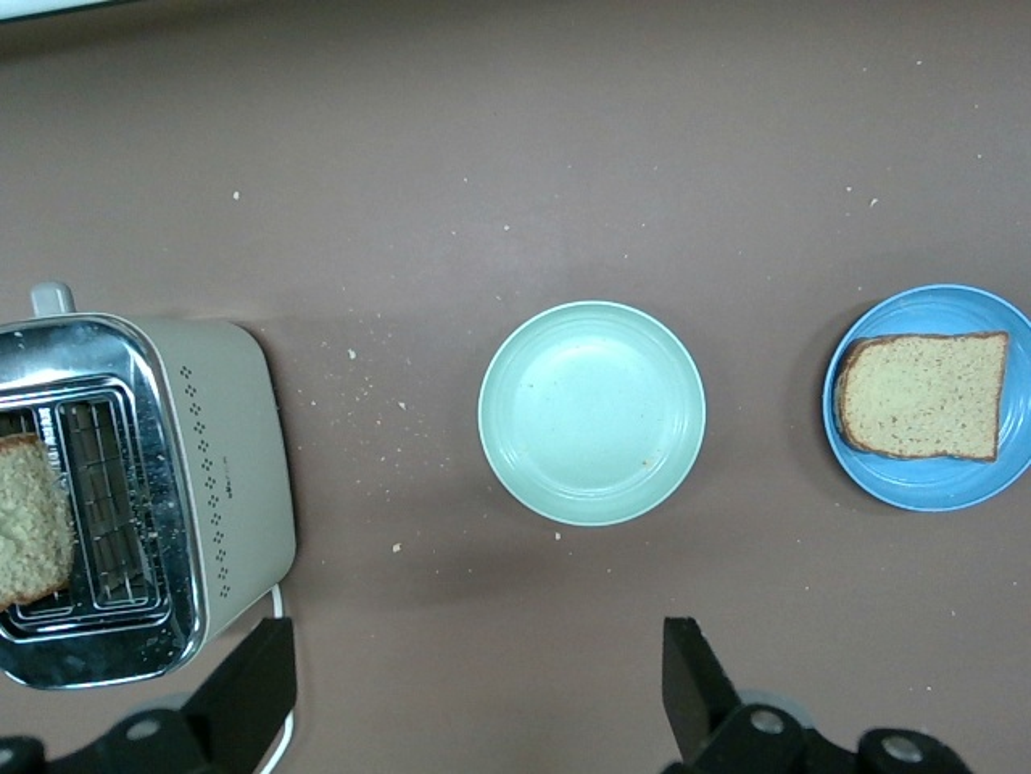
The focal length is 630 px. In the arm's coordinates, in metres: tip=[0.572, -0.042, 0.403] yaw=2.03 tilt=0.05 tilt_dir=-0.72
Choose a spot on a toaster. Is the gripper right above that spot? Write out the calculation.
Toaster: pixel (226, 468)
Spot straight below the gripper: (532, 413)
Offset right in the image: about -0.223 m
Offset up in the image: about -0.020 m
Image right, in the arm's axes = (cos(yaw), sin(yaw)) = (cos(2.03), sin(2.03)) = (-0.443, 0.896)
Image up, in the arm's axes = (-sin(yaw), cos(yaw)) = (-0.896, -0.443)
Move = offset right * image right + offset up * image up = -0.223 * (-0.443, 0.896) + (-0.020) * (-0.896, -0.443) = (0.117, -0.191) m
Target = tip + move = (0.572, -0.042) + (0.117, -0.191) = (0.689, -0.233) m
Length of the move = sqrt(0.117^2 + (-0.191)^2) = 0.224 m
Lined up (within 0.02 m)? 0.224 >= 0.02, so no
